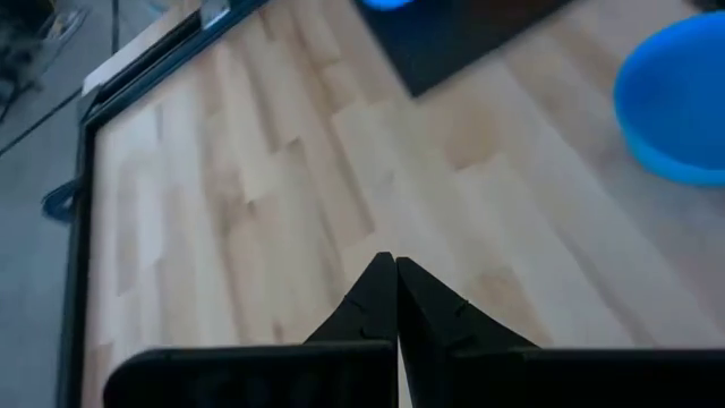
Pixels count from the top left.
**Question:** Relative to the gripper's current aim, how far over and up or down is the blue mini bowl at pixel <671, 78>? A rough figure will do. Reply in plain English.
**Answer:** 22 cm to the right and 5 cm up, then it's aligned.

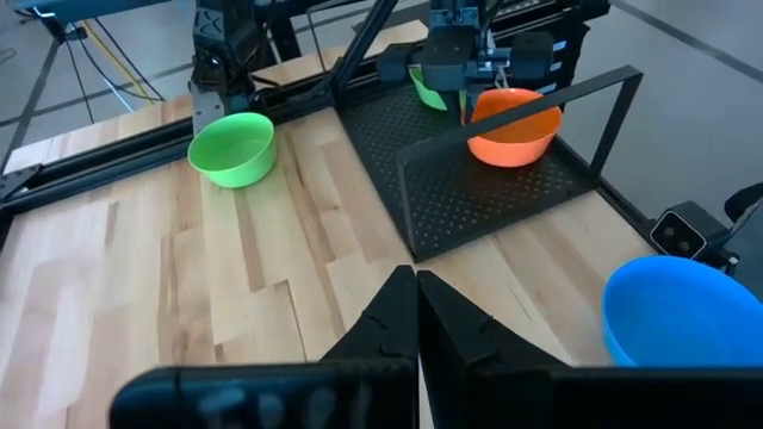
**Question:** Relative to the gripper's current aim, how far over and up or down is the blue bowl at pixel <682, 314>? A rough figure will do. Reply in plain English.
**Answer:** 26 cm to the right and 14 cm down, then it's aligned.

